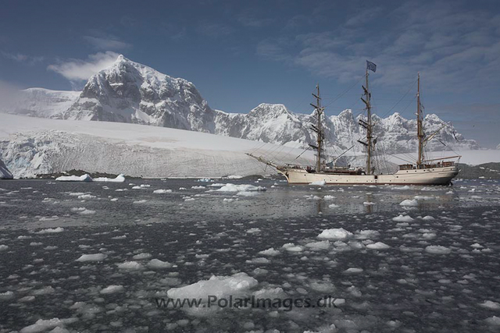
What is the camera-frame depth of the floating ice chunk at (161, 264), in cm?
488.3
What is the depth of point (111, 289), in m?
3.831
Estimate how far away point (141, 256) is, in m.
5.408
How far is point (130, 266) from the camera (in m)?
4.824
